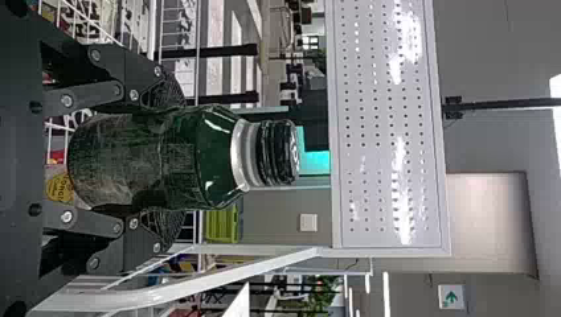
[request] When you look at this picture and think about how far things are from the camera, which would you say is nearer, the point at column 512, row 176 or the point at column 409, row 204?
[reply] the point at column 409, row 204
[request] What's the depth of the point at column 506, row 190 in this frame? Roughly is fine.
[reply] 7 ft
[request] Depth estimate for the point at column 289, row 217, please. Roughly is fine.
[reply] 7 ft
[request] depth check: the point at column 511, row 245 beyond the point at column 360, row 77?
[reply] yep
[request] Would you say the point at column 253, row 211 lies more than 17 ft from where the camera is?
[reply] nope
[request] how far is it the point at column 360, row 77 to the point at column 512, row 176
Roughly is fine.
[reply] 7 ft
